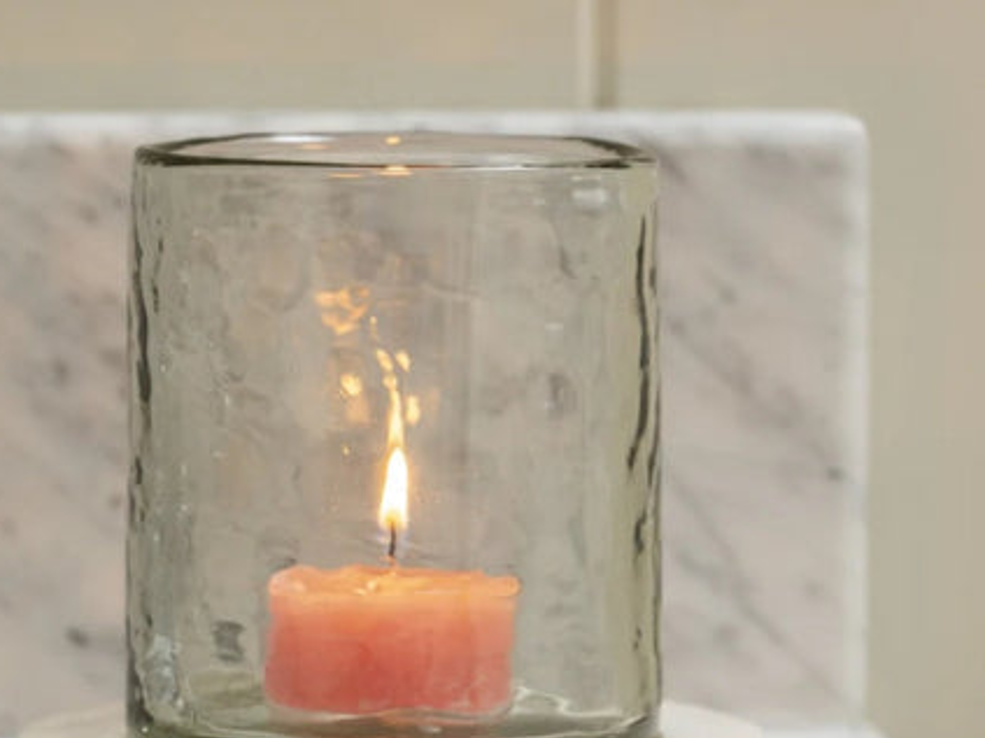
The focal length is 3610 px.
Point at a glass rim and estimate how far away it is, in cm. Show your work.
Location: (397, 150)
Endpoints: (136, 150), (653, 159)
Size in the image = sqrt((653 - 136)^2 + (159 - 150)^2) = 517 px
True size ≈ 9.0 cm
Depth = focal length * true size / size in the image = 3610 * 9.0 / 517 = 62.8 cm
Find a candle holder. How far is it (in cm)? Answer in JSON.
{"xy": [392, 517], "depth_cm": 61.2}
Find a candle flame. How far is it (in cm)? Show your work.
Location: (394, 492)
Endpoints: (392, 536), (399, 445)
Size in the image = sqrt((399 - 392)^2 + (536 - 445)^2) = 91 px
True size ≈ 1.5 cm
Depth = focal length * true size / size in the image = 3610 * 1.5 / 91 = 59.5 cm
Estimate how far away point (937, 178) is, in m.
0.734
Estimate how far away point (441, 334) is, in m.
0.621
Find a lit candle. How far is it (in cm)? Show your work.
Location: (390, 632)
Endpoints: (271, 629), (513, 632)
Size in the image = sqrt((513 - 271)^2 + (632 - 629)^2) = 242 px
True size ≈ 4.0 cm
Depth = focal length * true size / size in the image = 3610 * 4.0 / 242 = 59.7 cm
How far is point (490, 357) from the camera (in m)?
0.618
